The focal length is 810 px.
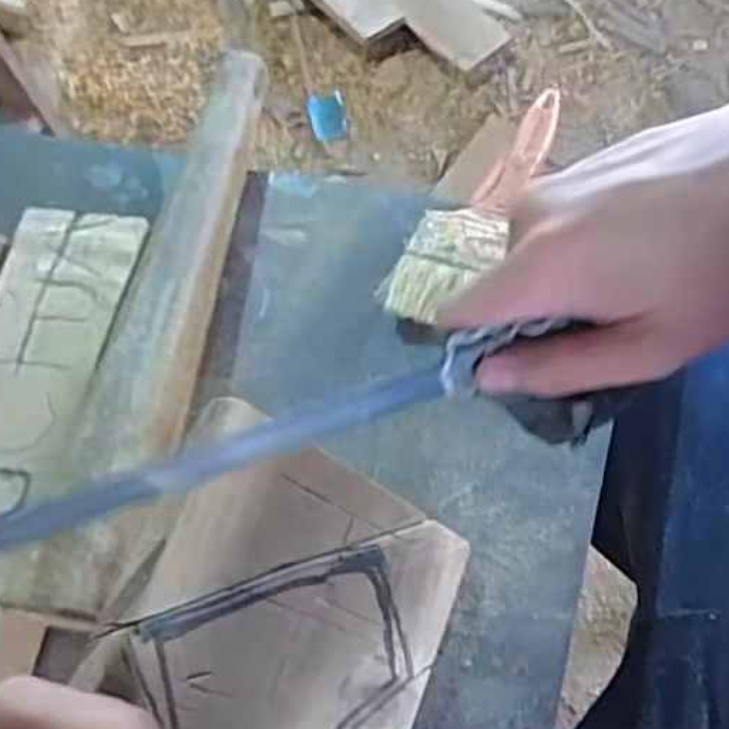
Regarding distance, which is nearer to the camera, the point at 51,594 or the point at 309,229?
the point at 51,594

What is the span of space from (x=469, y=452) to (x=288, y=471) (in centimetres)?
13.1

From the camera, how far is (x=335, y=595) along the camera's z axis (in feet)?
1.13

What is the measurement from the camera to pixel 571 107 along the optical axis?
1.54 meters

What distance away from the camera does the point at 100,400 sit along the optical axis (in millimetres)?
449

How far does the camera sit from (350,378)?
46.9 cm

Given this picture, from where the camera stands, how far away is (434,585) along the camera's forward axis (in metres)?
0.38

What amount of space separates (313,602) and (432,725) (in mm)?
95

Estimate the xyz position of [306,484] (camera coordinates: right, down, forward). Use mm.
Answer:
(-22, 53, 345)

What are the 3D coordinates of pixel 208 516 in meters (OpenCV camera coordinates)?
(-0.056, 0.061, 0.320)

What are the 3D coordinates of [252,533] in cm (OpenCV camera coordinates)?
(-4.2, 6.9, 32.8)

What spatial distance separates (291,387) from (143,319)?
8.2 centimetres

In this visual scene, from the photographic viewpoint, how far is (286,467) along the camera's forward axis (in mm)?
341

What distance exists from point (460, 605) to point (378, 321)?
0.581 feet

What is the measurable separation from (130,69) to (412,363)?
1.50m

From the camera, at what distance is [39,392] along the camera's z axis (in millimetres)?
464

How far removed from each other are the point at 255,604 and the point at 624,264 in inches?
7.53

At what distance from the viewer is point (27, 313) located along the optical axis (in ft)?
1.61

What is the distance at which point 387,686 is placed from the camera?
1.161 ft
